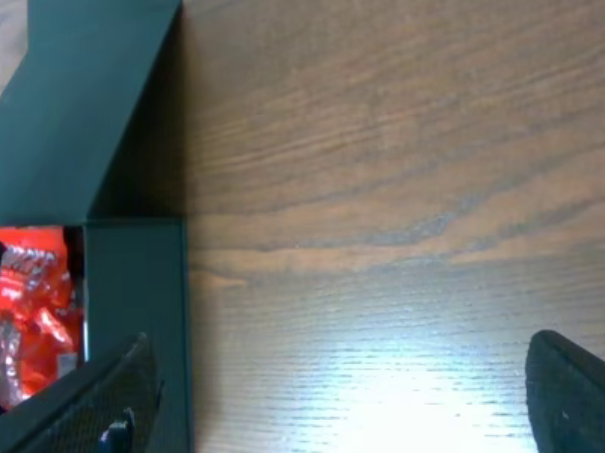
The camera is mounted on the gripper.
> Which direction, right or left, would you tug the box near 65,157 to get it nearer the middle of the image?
Right
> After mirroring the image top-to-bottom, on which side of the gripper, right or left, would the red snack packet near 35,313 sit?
Left
